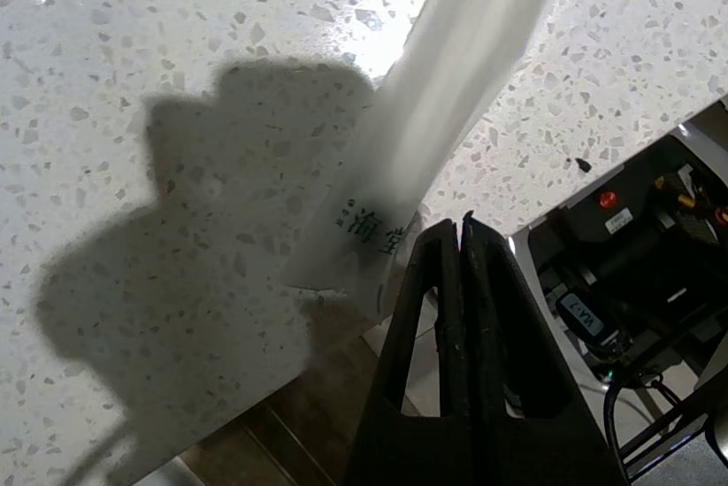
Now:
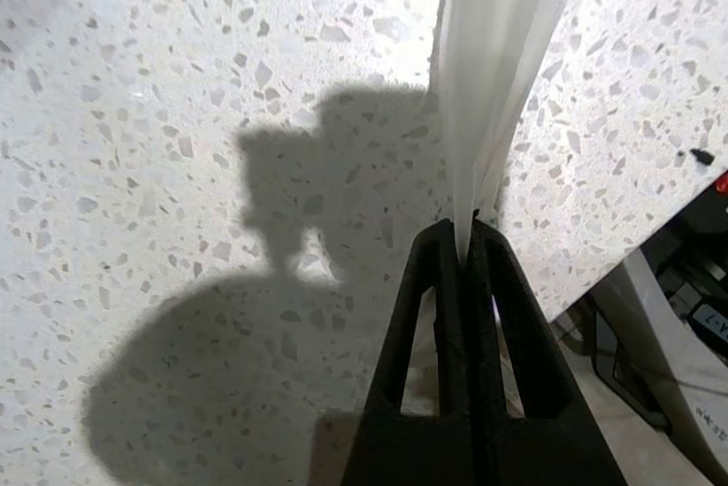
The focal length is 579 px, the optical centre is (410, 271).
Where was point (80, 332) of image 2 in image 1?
[51, 225]
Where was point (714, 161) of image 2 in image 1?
[591, 170]
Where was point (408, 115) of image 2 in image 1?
[370, 91]
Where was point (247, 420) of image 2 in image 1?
[192, 321]
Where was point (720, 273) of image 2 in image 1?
[592, 279]
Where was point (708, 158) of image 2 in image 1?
[587, 167]
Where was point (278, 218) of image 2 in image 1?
[249, 154]
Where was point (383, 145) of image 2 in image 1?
[346, 111]
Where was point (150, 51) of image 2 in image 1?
out of view
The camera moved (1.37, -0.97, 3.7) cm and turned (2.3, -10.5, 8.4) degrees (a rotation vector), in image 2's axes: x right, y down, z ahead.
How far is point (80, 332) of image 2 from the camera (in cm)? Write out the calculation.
Same point in image 1: (51, 225)
Lens distortion: small
Corrected for the turn = (51, 225) rotated by (-2.3, 10.5, -8.4) degrees = (183, 292)
Parallax in x = 183 - 80 = 103 px
Pixels from centre = 183 - 410 = -227 px
Depth = (focal length * move right - pixels from centre * move ahead) / parallax = (579 * 1.37 - (-227) * 3.7) / 103 = (793.23 - (-839.9)) / 103 = 1633.13 / 103 = 15.9 cm
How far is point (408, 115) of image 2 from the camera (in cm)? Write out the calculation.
Same point in image 1: (370, 91)
Lens distortion: small
Corrected for the turn = (370, 91) rotated by (-2.3, 10.5, -8.4) degrees = (452, 116)
Parallax in x = 452 - 408 = 44 px
Pixels from centre = 452 - 410 = 42 px
Depth = (focal length * move right - pixels from centre * move ahead) / parallax = (579 * 1.37 - 42 * 3.7) / 44 = (793.23 - 155.4) / 44 = 637.83 / 44 = 14.5 cm
